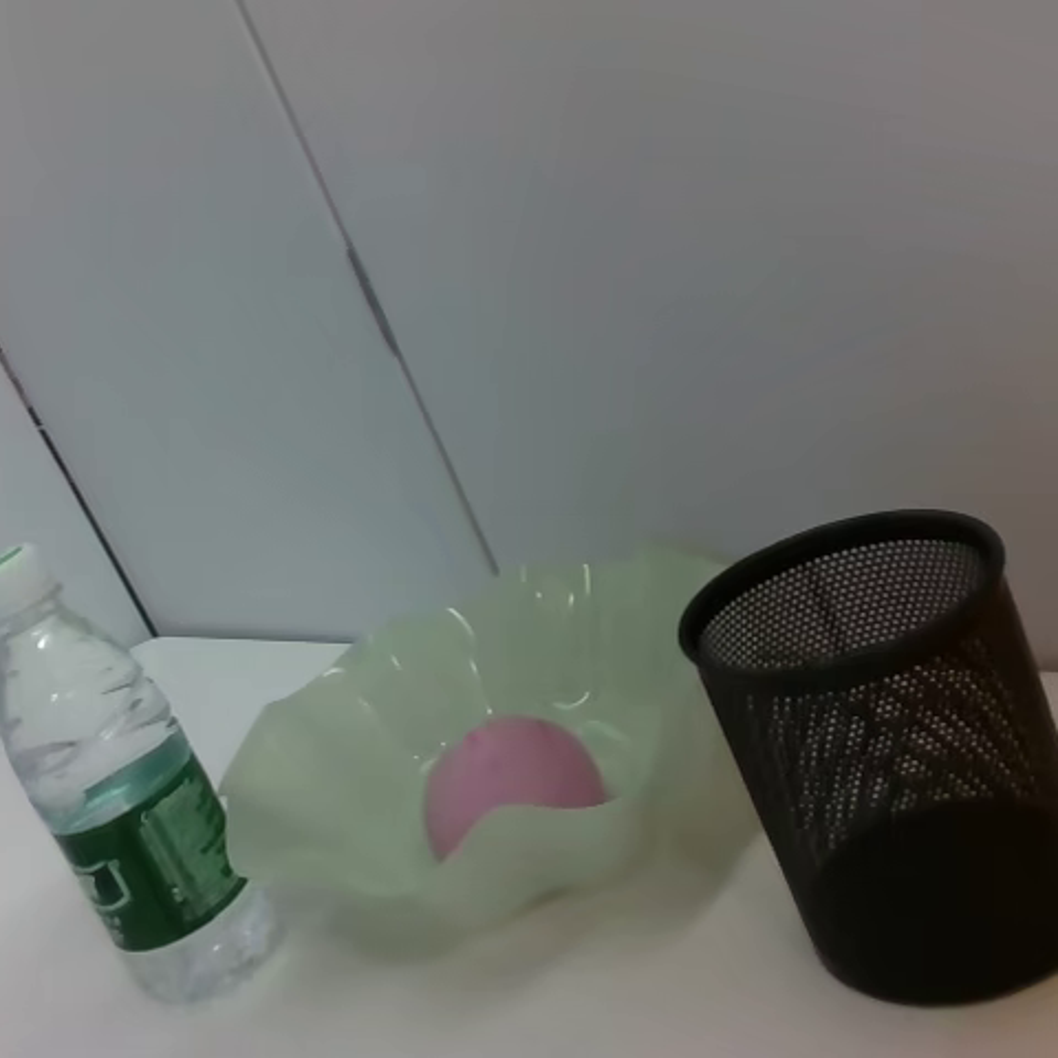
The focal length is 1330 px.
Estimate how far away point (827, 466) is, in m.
0.475
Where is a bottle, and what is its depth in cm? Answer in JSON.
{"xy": [111, 772], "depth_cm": 47.0}
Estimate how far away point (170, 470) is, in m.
0.823
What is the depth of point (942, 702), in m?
0.317
